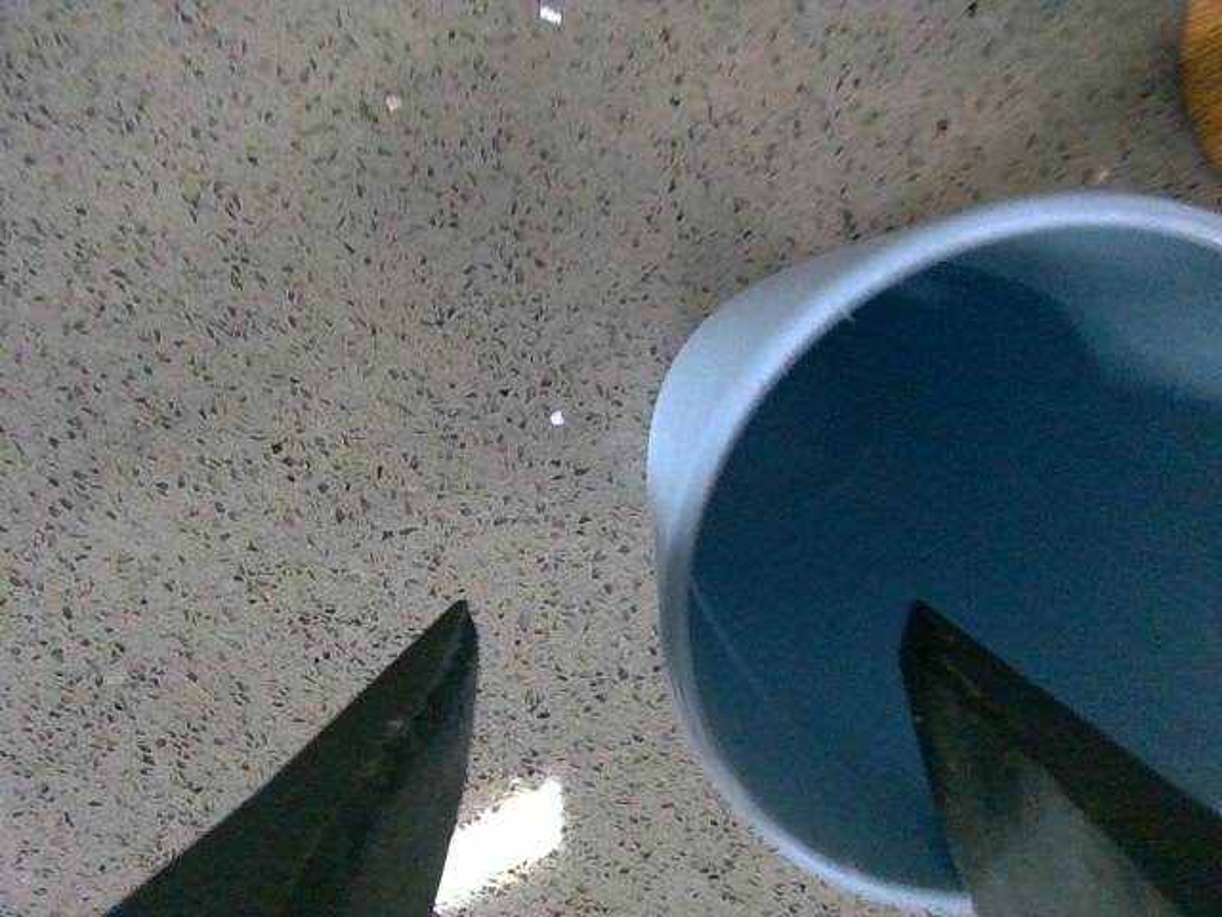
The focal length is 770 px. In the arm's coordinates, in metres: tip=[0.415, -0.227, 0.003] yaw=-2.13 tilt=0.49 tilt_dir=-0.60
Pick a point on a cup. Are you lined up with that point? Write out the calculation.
Cup: pixel (764, 363)
Where the gripper would land: (677, 630)
Error right in the picture ≈ 0.004 m
Error up in the picture ≈ 0.033 m
Picture right, in the arm's axes = (cos(yaw), sin(yaw)) = (cos(-2.13), sin(-2.13)) = (-0.531, -0.848)
Picture up, in the arm's axes = (-sin(yaw), cos(yaw)) = (0.848, -0.531)
Move = error right × picture right + error up × picture up = 0.004 × (-0.531, -0.848) + 0.033 × (0.848, -0.531) = (0.026, -0.021) m
Goal = tip + move = (0.415, -0.227) + (0.026, -0.021) = (0.441, -0.248) m
Length of the move = √(0.026² + (-0.021)²) = 0.033 m
Lined up (within 0.02 m)? 0.033 ≥ 0.02, so no
